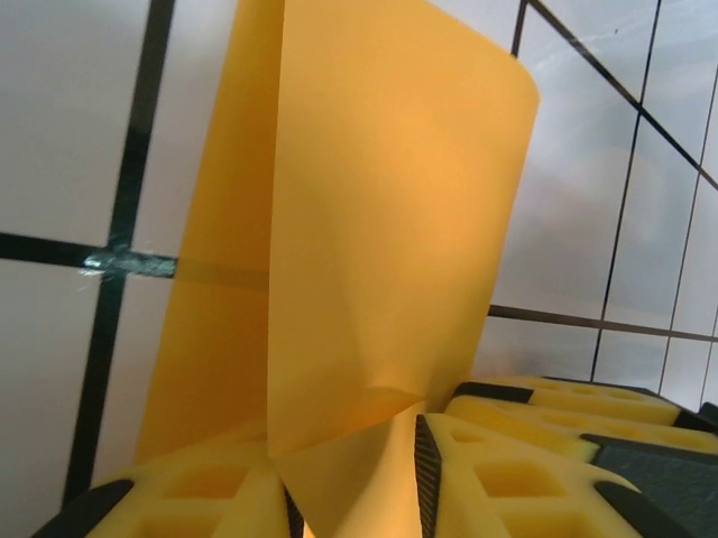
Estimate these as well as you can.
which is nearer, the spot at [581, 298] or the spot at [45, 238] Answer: The spot at [45, 238] sits closer.
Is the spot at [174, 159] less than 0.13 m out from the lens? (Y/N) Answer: Y
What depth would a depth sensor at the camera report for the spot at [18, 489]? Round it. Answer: Its depth is about 0.07 m.
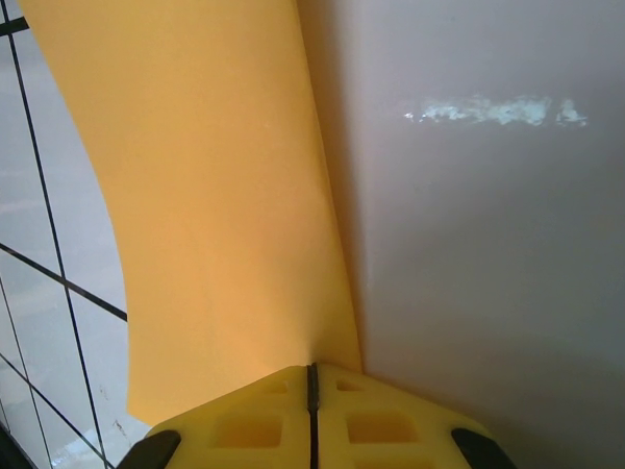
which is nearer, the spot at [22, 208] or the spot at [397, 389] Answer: The spot at [397, 389] sits closer.
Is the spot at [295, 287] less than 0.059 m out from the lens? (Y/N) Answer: N
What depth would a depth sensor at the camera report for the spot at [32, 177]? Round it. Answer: Its depth is about 0.17 m.
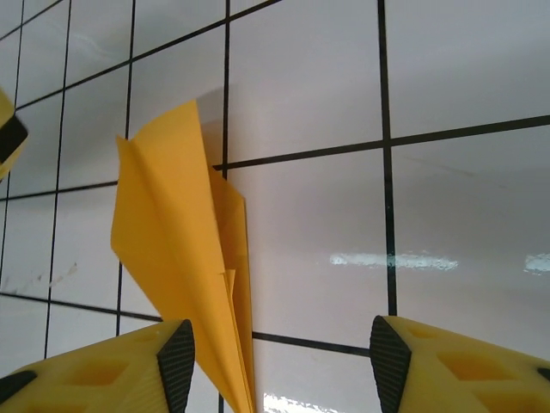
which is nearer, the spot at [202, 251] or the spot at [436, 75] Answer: The spot at [436, 75] sits closer.
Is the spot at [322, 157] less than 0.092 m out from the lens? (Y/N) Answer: N
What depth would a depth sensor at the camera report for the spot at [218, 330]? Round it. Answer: Its depth is about 0.19 m.
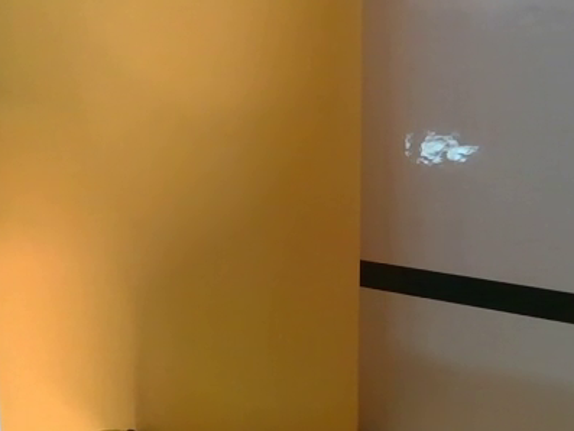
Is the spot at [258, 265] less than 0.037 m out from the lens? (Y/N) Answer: N
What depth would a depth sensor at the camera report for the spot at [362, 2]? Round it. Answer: Its depth is about 0.07 m.
